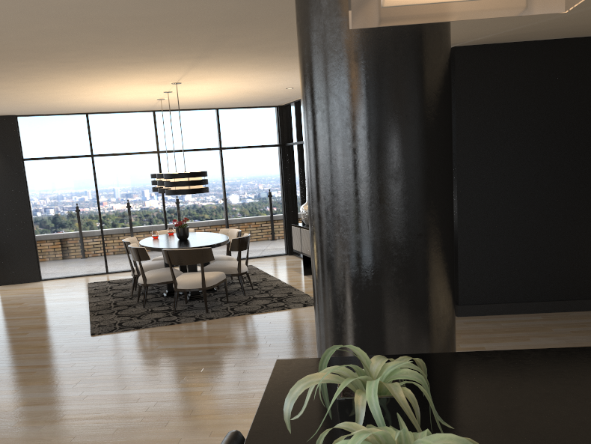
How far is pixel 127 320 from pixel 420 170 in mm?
5471

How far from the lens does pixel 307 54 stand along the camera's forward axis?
10.2ft

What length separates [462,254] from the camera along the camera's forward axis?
6.89m

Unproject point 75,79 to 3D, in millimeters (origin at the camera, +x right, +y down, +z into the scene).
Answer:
(-2385, -1522, 7474)

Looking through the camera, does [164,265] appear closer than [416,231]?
No

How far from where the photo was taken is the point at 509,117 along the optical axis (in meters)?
6.73

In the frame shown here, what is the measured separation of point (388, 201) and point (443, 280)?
555mm

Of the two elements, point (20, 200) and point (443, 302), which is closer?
point (443, 302)

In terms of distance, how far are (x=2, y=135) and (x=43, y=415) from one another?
7389 mm

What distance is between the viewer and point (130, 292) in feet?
31.5

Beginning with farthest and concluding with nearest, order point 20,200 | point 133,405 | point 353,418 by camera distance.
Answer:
point 20,200
point 133,405
point 353,418

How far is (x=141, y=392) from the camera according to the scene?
17.0 ft

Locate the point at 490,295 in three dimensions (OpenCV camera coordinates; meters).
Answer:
(2.06, 0.77, 6.90)

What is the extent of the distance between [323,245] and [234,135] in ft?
30.5

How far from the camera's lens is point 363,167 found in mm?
3058

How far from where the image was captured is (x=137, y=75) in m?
7.47

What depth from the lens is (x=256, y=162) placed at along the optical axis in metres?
12.3

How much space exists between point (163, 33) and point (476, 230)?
3622mm

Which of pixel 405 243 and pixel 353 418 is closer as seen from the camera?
pixel 353 418

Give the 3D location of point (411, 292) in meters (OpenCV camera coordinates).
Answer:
(0.56, 0.34, 3.17)

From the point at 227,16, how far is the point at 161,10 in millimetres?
480

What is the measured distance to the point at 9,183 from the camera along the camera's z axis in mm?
11094

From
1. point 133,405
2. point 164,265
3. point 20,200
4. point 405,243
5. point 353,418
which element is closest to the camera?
point 353,418
